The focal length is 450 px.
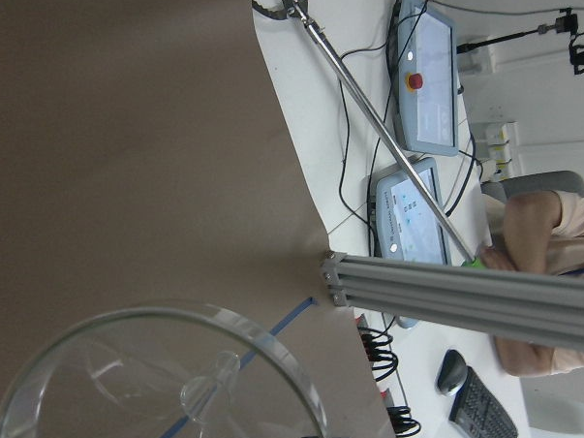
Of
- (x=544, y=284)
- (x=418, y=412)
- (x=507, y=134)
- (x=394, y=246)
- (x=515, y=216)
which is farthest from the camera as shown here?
(x=507, y=134)

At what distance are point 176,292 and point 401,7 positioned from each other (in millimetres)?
684

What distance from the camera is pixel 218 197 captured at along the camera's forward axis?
0.451 meters

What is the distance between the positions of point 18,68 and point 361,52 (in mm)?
589

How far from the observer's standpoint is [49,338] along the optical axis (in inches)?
13.53

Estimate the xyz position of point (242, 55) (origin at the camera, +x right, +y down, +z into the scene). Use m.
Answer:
(-0.051, -0.169, 0.467)

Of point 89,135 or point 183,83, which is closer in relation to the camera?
point 89,135

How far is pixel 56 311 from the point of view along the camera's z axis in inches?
13.64

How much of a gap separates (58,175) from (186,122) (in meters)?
0.125

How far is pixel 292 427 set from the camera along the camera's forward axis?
23.5 cm

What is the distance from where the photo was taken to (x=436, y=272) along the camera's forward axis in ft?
1.516

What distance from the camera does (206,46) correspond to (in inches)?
17.21

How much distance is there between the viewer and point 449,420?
1.058 metres

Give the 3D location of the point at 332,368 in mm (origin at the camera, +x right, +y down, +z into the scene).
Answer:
(53, 194, 581)

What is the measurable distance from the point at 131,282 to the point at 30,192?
108 millimetres

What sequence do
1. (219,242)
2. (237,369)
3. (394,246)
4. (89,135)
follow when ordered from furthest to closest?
1. (394,246)
2. (219,242)
3. (89,135)
4. (237,369)

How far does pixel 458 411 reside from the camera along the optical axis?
3.496 ft

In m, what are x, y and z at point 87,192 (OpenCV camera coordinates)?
(-0.164, -0.021, 0.361)

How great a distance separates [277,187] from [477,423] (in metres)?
0.980

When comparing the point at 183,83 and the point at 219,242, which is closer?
the point at 183,83

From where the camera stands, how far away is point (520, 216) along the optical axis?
1.142 meters

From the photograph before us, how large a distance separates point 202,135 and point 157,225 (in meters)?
0.099

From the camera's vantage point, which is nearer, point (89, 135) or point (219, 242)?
point (89, 135)
